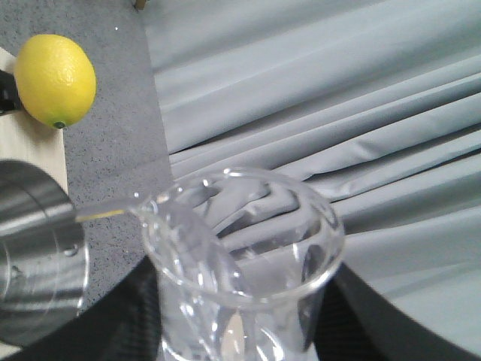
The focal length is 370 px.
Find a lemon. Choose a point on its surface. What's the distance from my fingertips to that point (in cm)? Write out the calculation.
Where the fingertips would meet: pixel (245, 272), depth ≈ 11.7 cm
Lemon: pixel (54, 73), depth ≈ 29.9 cm
Forward = object depth − fingertip depth = 29.9 − 11.7 = 18.2 cm
Right of the fingertips ≈ -15.3 cm
Down from the fingertips ≈ -11.2 cm
Distance = √(forward² + right² + down²) = √(18.2² + (-15.3)² + (-11.2)²) = 26.3 cm
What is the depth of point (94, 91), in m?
0.337
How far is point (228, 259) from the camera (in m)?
0.105
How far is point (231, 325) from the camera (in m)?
0.071
